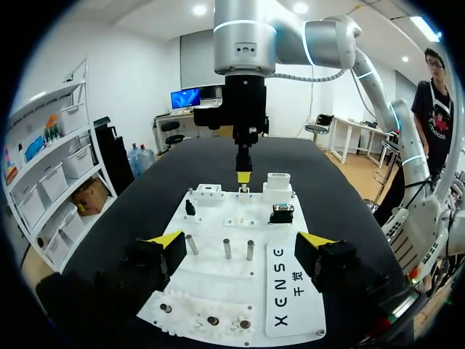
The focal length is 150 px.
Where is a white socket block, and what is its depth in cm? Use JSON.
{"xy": [278, 181], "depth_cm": 29.6}
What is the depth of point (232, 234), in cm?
24.1
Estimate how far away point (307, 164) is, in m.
0.48
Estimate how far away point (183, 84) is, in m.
2.82
